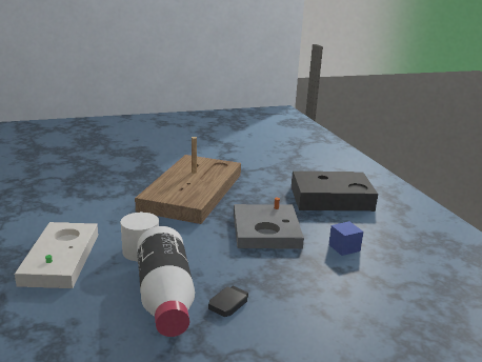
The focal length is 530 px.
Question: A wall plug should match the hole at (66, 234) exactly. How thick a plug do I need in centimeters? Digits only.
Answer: 2.9

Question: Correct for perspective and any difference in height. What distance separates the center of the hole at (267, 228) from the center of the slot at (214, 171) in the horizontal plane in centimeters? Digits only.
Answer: 17.5

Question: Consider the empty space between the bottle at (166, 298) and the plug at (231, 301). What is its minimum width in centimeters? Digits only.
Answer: 1.8

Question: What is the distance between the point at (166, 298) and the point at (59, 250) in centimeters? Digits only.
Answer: 17.5

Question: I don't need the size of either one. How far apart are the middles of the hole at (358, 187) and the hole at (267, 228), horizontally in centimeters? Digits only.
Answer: 17.1

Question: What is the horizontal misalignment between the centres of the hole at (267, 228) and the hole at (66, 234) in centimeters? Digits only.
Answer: 23.9

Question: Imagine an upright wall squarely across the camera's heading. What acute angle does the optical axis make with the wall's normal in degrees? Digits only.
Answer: 24

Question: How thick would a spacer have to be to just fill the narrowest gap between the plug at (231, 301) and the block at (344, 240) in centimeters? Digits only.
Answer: 14.4

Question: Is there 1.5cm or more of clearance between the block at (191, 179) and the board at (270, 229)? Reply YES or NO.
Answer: YES

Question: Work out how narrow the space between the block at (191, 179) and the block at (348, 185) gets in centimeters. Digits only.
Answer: 8.5

